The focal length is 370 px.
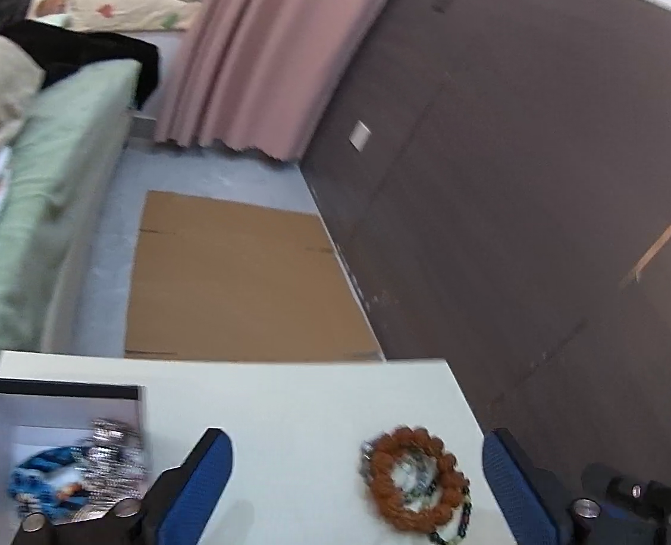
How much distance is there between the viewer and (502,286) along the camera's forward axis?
0.724 meters

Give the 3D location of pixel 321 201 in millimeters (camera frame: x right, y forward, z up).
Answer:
(-59, 1507, 297)

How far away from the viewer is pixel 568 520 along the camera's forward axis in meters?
0.055

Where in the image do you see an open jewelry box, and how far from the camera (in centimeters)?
[66,391], 15.9 centimeters

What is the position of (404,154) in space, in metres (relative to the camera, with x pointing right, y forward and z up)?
(0.205, 1.078, 0.367)

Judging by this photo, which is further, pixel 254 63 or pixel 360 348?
pixel 254 63

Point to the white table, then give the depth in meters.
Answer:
(292, 412), 0.274 meters

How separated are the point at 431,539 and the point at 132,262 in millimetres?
957

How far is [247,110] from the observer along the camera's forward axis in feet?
4.679

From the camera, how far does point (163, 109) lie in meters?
1.264

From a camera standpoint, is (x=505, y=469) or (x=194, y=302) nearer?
(x=505, y=469)

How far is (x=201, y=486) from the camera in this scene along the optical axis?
83 millimetres

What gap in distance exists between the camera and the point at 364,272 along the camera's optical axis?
1.179 meters

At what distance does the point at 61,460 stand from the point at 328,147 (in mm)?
1517

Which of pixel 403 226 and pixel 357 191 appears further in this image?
pixel 357 191

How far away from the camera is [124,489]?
16.7cm

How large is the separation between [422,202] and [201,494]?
976 millimetres

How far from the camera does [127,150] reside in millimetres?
1304

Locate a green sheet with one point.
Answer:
(54, 174)

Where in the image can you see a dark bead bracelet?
[450, 538]

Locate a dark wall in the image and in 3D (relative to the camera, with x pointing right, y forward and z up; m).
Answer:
(560, 186), at (0.444, 0.626, 0.191)

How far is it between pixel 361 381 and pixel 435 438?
0.088m

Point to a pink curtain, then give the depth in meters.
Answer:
[257,38], 1.214 meters
